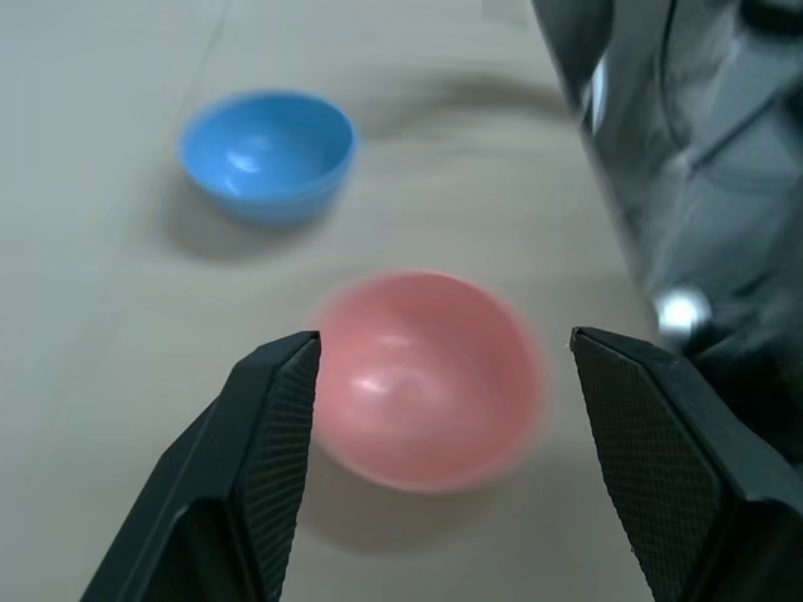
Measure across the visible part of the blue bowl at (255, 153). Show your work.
Physical size ≈ 12.5 cm
Endpoints: (184, 139), (346, 171)
Size in the image = √((346 − 184)² + (171 − 139)²) = 165 px
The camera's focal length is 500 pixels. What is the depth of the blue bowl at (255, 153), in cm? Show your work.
Depth = focal length × physical size ÷ size in the image = 500 × 12.5 ÷ 165 = 37.9 cm
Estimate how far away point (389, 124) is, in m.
0.458
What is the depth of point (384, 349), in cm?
32.2
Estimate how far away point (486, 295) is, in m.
0.288
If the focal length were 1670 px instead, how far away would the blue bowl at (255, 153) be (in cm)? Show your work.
Depth = focal length × physical size ÷ size in the image = 1670 × 12.5 ÷ 165 = 126.5 cm
